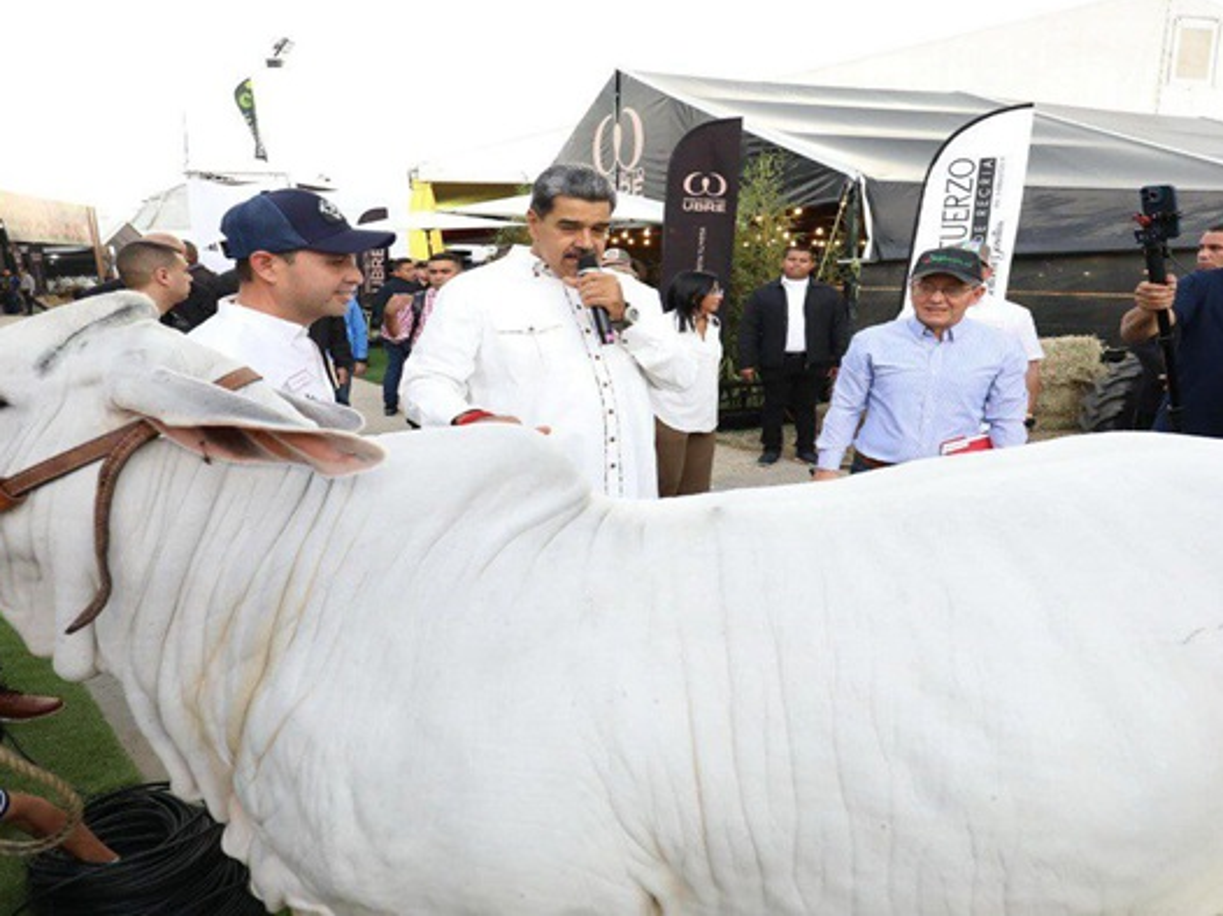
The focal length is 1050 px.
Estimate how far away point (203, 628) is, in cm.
141.7
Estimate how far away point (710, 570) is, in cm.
136.6
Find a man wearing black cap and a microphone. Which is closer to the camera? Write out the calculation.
Man wearing black cap: pixel (926, 377), depth ≈ 290.0 cm
Microphone: pixel (596, 310), depth ≈ 241.9 cm
Compare the depths: 241.9 < 290.0
Closer to the camera: microphone
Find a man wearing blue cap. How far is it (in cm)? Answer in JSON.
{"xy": [287, 287], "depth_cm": 206.1}
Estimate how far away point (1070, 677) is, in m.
1.270
